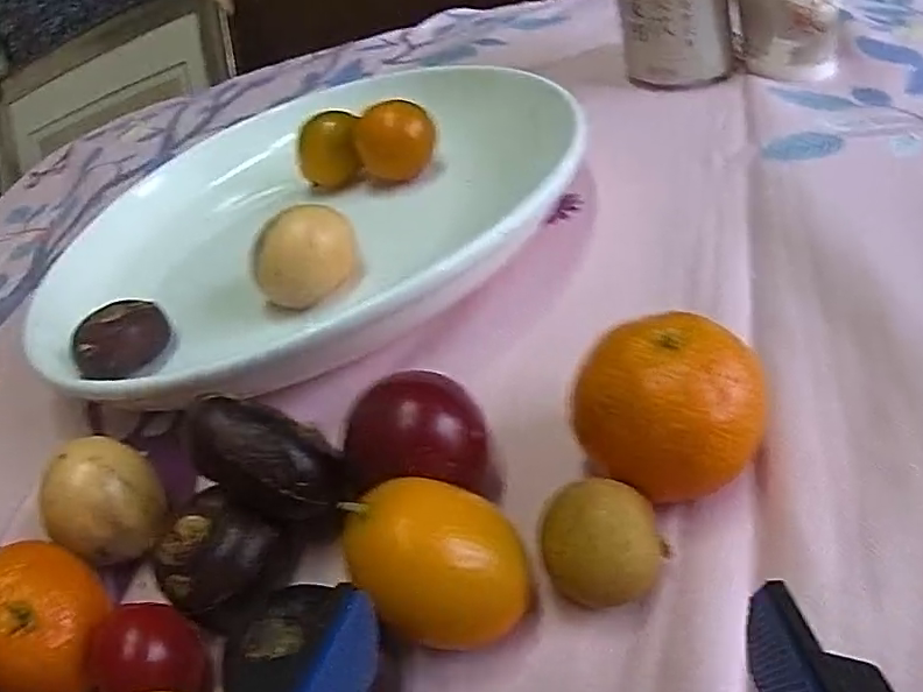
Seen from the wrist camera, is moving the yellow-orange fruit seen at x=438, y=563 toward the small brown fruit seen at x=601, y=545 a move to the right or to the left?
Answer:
right
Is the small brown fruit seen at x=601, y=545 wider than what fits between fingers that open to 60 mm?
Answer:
no
